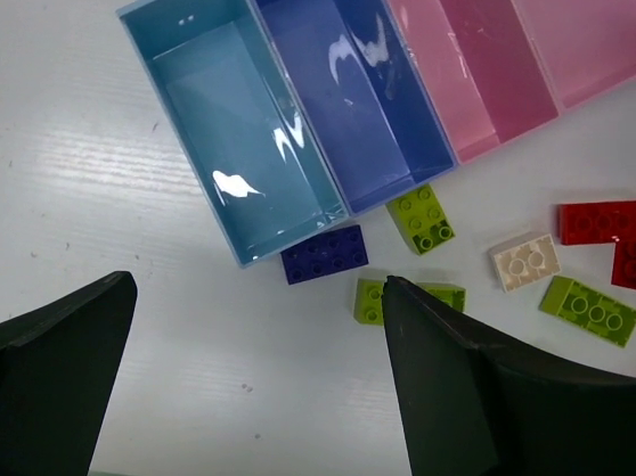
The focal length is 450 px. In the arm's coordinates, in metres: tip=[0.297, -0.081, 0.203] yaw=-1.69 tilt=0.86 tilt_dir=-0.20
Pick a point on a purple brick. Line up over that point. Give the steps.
Purple brick: pixel (326, 255)
Going straight down, the gripper lands at: (242, 256)
Offset right in the image ~ 0.064 m
Offset up in the image ~ -0.004 m
Image right, in the arm's axes = (cos(yaw), sin(yaw)) = (cos(-1.69), sin(-1.69)) = (-0.119, -0.993)
Image up, in the arm's axes = (-sin(yaw), cos(yaw)) = (0.993, -0.119)
Move = offset right * image right + offset up * image up = 0.064 * (-0.119, -0.993) + (-0.004) * (0.993, -0.119) = (-0.012, -0.063) m
New position = tip + move = (0.297, -0.081) + (-0.012, -0.063) = (0.285, -0.144) m
Length of the move = sqrt((-0.012)**2 + (-0.063)**2) = 0.064 m
Lined up before moving (within 0.02 m)? 0.064 >= 0.02, so no
